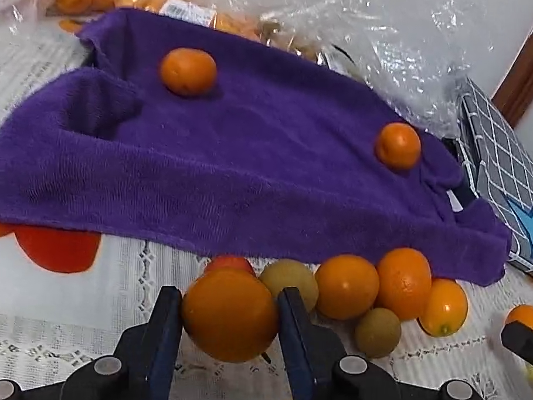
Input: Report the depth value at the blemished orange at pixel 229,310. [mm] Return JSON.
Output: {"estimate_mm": 105}
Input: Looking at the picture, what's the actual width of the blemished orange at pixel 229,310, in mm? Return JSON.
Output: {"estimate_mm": 31}
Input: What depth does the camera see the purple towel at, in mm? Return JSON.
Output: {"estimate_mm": 232}
